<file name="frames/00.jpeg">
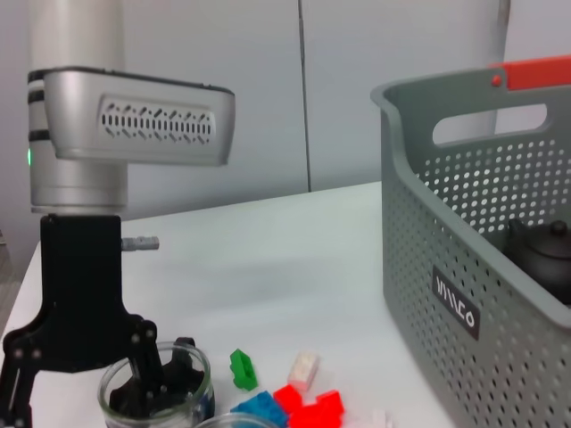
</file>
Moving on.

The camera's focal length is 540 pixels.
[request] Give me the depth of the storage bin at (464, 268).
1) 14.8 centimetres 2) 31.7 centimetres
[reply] 2)
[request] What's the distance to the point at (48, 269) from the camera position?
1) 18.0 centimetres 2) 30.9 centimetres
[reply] 2)
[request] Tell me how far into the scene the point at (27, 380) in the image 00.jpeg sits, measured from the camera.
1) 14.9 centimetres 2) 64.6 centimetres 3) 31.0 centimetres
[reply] 3)
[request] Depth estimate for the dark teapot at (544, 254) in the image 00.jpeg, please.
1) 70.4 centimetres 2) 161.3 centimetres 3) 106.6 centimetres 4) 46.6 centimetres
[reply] 4)
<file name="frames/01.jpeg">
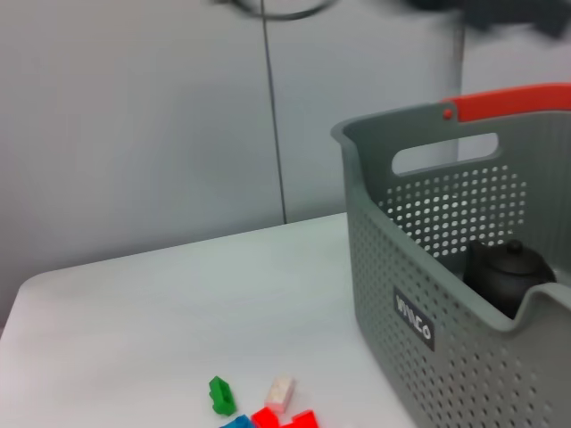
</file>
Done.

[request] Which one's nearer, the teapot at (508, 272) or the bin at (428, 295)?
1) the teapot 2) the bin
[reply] 2)
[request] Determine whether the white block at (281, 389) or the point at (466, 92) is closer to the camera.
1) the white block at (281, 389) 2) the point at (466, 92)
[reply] 1)
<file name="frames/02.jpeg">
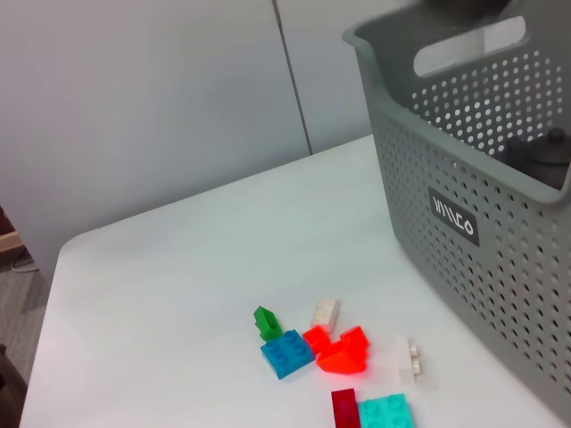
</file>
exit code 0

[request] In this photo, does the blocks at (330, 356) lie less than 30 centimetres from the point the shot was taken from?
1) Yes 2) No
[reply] 2)
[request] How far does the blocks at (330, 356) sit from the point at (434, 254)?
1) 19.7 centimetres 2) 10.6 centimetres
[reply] 2)
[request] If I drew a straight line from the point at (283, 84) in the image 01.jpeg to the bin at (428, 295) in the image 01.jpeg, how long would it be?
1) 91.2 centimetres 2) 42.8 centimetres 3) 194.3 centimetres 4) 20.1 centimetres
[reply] 2)
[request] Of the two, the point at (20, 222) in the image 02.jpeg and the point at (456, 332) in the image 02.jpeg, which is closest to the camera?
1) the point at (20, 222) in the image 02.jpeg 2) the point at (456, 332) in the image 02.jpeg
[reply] 2)
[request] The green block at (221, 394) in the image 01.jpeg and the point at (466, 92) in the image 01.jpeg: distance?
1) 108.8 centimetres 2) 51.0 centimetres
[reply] 2)
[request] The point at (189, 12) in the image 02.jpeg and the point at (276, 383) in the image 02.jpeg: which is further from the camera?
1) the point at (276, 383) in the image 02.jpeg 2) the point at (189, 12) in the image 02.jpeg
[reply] 2)
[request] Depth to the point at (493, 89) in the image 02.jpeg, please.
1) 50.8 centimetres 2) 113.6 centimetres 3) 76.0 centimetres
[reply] 1)
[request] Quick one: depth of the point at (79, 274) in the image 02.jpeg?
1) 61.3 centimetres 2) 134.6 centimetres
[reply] 1)
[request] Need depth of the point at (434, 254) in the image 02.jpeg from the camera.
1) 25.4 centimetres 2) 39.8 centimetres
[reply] 2)
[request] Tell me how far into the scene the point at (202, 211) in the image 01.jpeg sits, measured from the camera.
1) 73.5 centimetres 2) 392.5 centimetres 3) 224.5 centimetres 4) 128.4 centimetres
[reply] 1)
